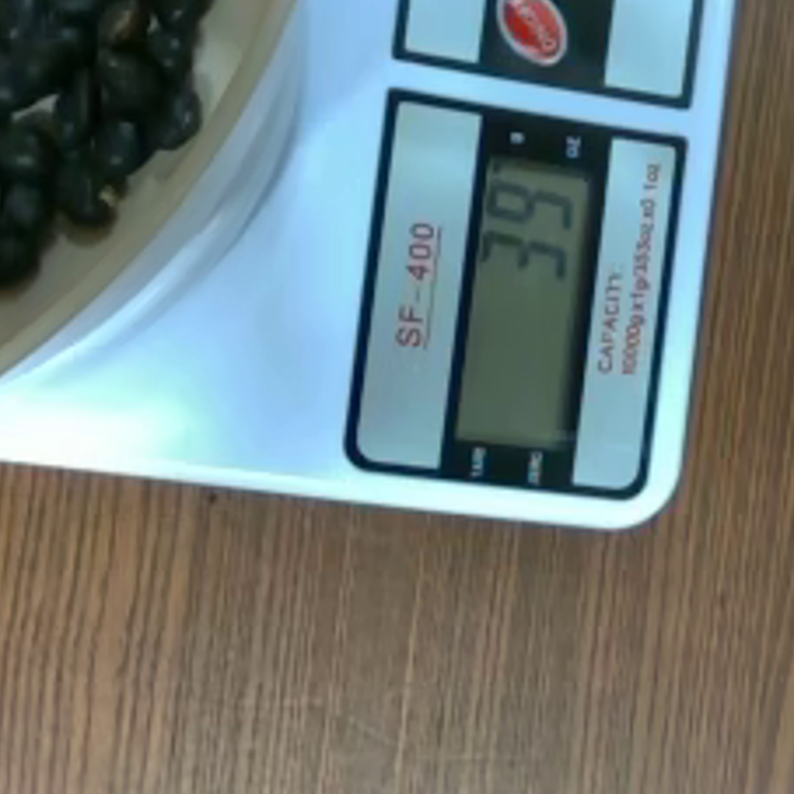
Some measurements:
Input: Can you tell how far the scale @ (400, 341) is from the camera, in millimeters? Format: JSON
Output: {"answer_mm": 202}
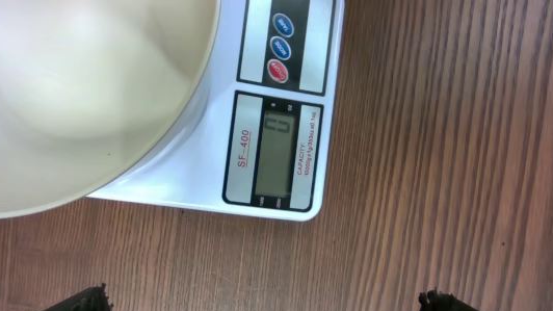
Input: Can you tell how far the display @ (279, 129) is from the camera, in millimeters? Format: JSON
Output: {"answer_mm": 205}
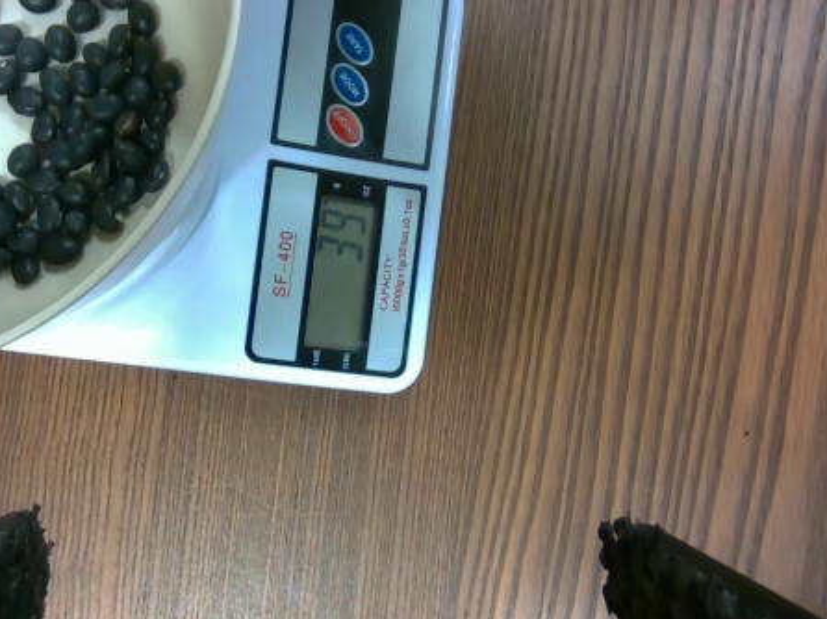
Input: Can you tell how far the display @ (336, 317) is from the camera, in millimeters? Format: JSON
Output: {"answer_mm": 205}
